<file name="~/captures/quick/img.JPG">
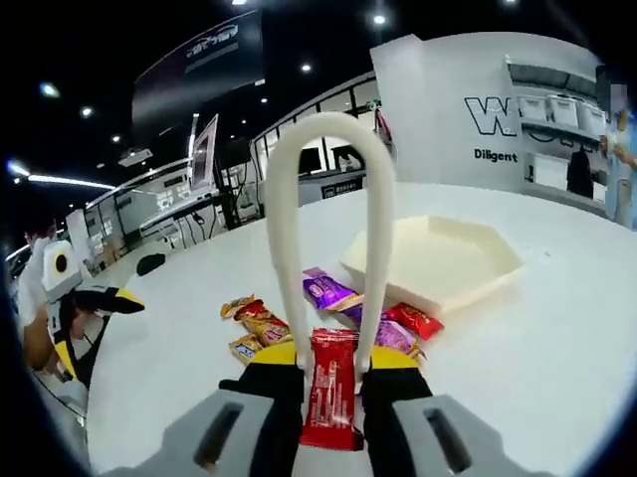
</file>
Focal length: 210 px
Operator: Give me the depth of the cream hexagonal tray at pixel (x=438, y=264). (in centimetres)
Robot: About 23.1 cm.
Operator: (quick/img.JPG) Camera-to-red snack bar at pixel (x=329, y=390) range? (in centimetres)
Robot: About 9.5 cm.
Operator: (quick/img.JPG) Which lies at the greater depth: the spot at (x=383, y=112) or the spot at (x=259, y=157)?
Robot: The spot at (x=259, y=157).
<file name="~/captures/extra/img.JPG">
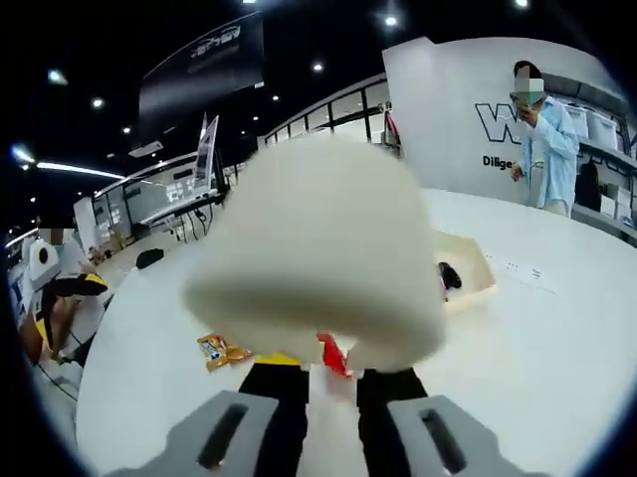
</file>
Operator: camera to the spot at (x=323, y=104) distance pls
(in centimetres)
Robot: About 362.2 cm.
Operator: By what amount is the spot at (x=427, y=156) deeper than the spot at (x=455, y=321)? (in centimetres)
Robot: About 193.8 cm.
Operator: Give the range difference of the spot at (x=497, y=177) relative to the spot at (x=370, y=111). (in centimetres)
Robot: About -135.7 cm.
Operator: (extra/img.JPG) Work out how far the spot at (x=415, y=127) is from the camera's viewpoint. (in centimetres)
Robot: About 201.3 cm.
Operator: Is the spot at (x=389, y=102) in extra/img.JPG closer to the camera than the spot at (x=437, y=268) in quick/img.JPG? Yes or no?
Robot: No.
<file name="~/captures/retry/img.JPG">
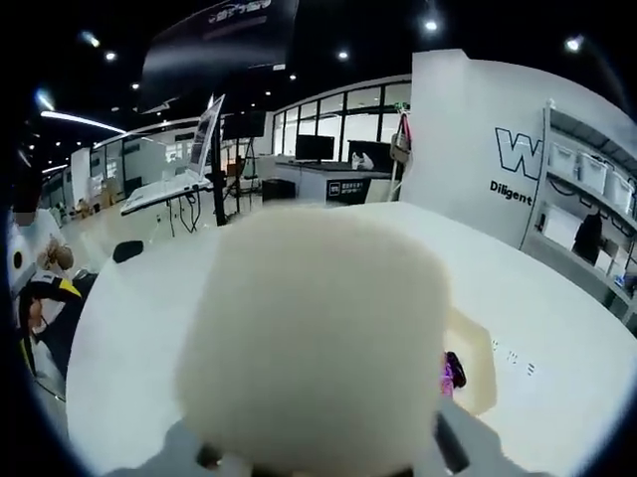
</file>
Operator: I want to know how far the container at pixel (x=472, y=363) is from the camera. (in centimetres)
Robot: About 18.3 cm.
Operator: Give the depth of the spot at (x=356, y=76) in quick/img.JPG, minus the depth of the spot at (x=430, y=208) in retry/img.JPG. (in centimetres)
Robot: 62.2 cm.
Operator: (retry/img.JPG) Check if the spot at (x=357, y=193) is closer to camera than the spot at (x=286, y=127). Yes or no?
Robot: Yes.
